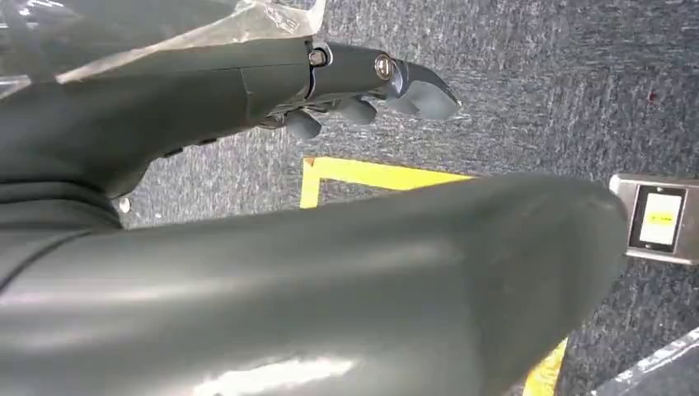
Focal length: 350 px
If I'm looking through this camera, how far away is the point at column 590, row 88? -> ~0.487 m
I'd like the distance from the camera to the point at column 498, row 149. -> ~0.549 m
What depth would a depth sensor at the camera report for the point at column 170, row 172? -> ~0.910 m
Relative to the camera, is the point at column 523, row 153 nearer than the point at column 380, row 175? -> yes
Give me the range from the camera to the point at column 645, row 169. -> ~0.468 m
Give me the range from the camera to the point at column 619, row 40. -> ~0.467 m
